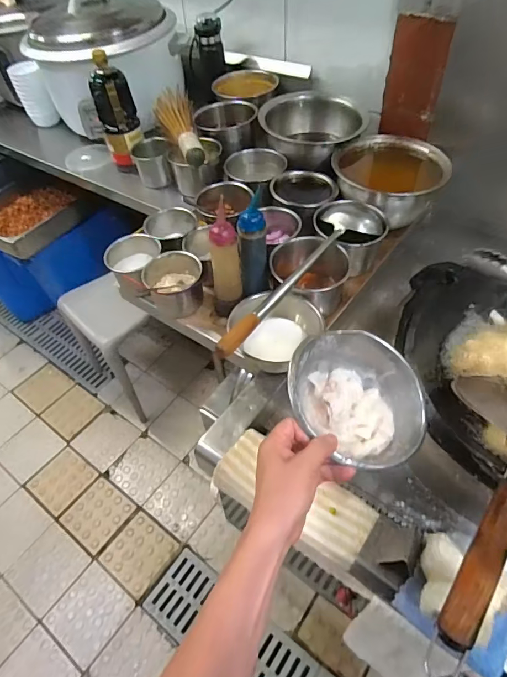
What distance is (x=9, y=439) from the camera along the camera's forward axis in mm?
1695

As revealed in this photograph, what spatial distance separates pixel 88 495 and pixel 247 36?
167.6 cm

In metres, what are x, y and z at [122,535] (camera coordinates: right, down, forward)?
(-0.441, 0.664, 1.401)

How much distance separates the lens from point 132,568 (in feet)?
4.396

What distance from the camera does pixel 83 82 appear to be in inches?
46.74

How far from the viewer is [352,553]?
1.862ft

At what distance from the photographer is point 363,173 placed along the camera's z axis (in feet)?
4.356

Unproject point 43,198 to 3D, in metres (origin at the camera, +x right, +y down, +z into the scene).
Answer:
(-0.815, -0.542, 1.614)

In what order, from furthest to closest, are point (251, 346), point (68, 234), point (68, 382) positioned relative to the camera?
point (68, 382)
point (68, 234)
point (251, 346)

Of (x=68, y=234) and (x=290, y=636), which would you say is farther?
(x=68, y=234)

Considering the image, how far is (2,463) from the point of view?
1.628 meters

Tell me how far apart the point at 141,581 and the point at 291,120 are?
1471 mm

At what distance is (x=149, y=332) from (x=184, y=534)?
3.051ft

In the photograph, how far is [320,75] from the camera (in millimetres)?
1264

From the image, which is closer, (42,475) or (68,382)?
(42,475)

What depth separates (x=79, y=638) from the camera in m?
1.222

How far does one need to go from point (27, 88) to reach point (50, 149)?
0.648 ft

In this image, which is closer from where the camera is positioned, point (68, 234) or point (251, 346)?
point (251, 346)

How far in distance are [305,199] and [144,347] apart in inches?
48.12

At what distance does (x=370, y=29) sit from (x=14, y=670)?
2030mm

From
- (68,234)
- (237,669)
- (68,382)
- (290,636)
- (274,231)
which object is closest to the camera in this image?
(237,669)

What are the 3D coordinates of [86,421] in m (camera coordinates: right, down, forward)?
(-0.688, 0.341, 1.714)

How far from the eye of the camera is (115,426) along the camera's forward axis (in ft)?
5.549
